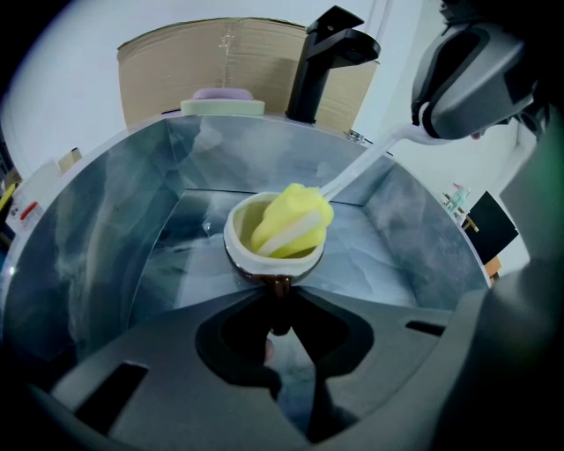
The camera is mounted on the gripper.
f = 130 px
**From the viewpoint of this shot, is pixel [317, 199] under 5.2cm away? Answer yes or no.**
No.

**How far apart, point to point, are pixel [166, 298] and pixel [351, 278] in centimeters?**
Pixel [166, 298] and pixel [351, 278] are 23.2cm apart.

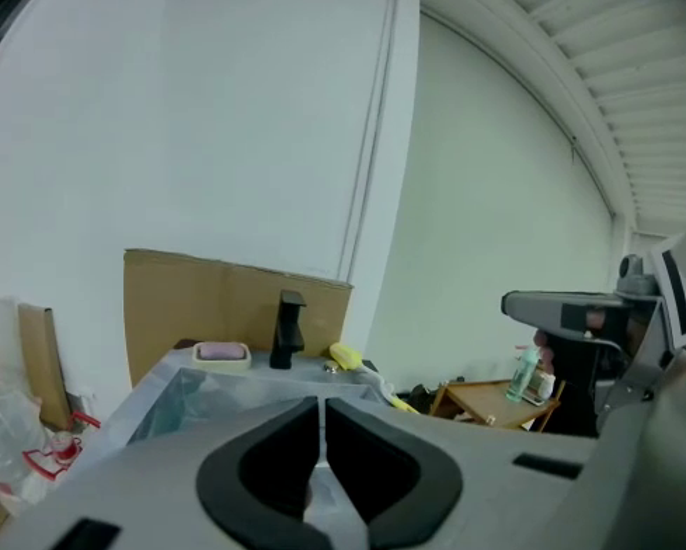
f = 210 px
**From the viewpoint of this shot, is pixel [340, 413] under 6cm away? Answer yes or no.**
No.

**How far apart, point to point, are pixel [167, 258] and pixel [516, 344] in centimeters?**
Pixel [167, 258] and pixel [516, 344] are 180.5cm apart.

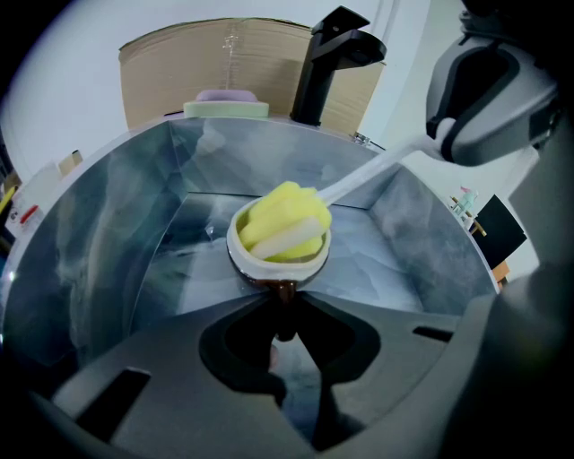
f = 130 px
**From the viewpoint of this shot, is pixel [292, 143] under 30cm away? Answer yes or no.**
Yes.

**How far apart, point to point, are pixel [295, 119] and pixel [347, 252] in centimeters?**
Pixel [295, 119] and pixel [347, 252] are 23.0cm apart.

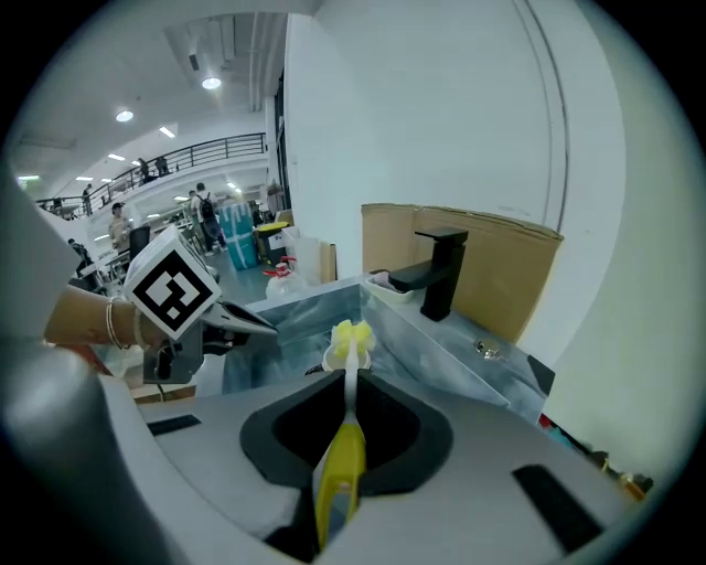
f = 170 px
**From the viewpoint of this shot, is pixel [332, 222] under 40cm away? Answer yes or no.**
No.

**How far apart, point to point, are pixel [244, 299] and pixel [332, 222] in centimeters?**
Pixel [244, 299] and pixel [332, 222] are 128.2cm apart.

